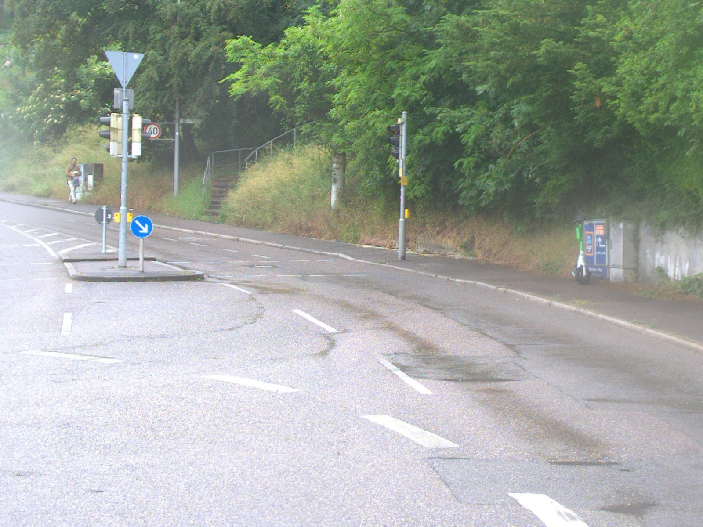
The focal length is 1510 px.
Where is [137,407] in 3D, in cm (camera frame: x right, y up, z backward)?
(-171, -114, -1207)

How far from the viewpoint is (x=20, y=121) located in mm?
75468

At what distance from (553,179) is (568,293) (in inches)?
297

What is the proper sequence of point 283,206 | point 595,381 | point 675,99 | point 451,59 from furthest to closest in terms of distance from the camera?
1. point 283,206
2. point 451,59
3. point 675,99
4. point 595,381

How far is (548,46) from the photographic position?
82.7 feet

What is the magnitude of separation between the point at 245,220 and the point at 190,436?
1417 inches

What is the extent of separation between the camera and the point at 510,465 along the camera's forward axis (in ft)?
31.4

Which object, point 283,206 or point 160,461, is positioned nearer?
point 160,461

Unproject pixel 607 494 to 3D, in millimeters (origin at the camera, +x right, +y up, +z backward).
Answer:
(1487, -1332, -8719)

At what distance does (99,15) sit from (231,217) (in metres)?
10.7

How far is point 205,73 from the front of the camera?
51.6 metres

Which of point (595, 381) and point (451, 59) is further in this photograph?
point (451, 59)

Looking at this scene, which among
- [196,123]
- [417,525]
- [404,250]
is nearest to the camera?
[417,525]

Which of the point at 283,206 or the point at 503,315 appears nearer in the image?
the point at 503,315

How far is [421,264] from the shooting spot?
32.6 m

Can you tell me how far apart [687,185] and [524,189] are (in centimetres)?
863

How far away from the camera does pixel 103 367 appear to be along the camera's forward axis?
14844mm

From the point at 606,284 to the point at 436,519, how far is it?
62.6 ft

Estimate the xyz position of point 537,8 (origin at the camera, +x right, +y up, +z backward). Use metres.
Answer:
(3.26, 4.44, -26.29)

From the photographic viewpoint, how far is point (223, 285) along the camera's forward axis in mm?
26540

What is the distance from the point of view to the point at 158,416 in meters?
11.6

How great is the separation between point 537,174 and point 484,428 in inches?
844

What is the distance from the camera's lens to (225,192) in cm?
5051
